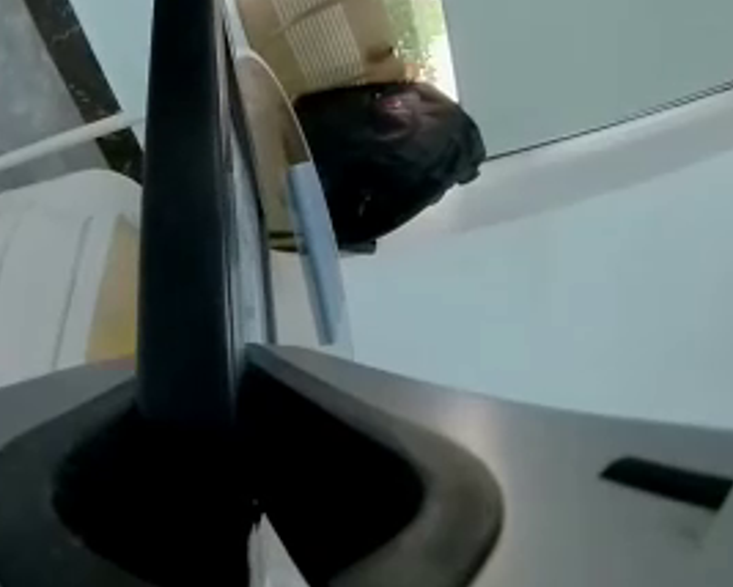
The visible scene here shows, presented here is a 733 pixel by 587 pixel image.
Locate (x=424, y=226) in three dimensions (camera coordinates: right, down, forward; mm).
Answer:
(146, -162, 1076)

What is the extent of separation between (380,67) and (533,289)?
71.4 cm

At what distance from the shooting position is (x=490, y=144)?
3.590 ft

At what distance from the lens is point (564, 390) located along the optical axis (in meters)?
1.44

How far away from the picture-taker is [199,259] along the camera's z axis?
0.09 meters

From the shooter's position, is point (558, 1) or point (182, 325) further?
point (558, 1)

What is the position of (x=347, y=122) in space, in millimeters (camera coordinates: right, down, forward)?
(-24, -320, 757)

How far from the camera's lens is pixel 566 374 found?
1.42 metres

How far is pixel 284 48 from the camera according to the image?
0.67 metres

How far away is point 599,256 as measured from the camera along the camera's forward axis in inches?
43.95

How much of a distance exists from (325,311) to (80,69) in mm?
676

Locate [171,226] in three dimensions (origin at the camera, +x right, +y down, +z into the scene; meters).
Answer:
(-0.042, -0.013, 0.085)

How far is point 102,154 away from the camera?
739 mm

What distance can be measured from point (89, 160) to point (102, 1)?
13.16 inches

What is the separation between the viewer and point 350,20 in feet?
2.17

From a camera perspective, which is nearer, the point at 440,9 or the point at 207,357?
the point at 207,357

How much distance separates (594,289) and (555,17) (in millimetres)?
712

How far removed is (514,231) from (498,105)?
1.037ft

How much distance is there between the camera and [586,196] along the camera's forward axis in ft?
3.43

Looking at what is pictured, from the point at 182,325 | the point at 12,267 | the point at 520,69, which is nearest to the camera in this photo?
the point at 182,325

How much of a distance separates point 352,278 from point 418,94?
1.519 ft

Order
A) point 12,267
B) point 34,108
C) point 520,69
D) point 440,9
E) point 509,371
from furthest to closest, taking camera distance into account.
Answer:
point 509,371 > point 520,69 > point 440,9 > point 34,108 > point 12,267
